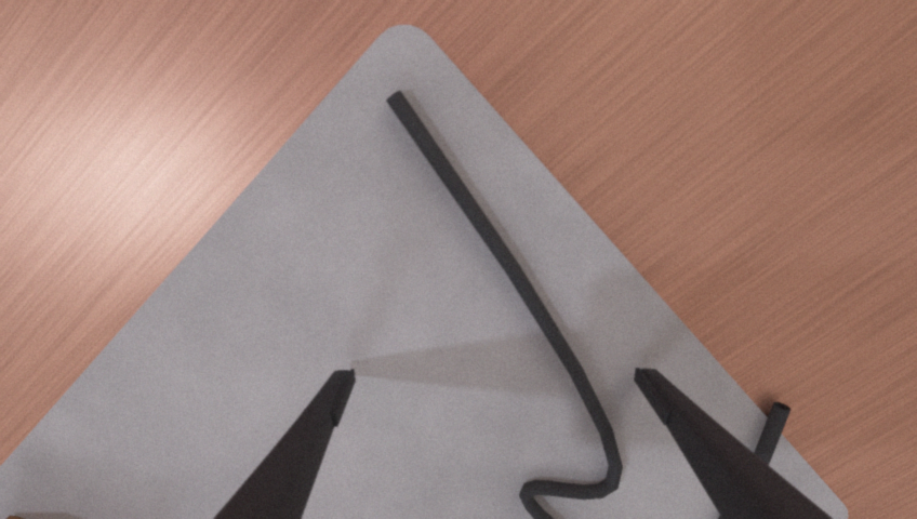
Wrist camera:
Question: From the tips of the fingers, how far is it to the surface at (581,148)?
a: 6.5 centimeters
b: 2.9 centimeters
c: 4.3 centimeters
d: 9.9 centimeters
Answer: a

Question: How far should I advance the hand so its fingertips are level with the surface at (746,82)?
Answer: 0.5 centimeters.

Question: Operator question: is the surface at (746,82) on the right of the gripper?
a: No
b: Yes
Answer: b

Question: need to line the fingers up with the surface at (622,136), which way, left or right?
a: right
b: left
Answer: a

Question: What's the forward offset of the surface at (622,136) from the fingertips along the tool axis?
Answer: 0.5 centimeters.

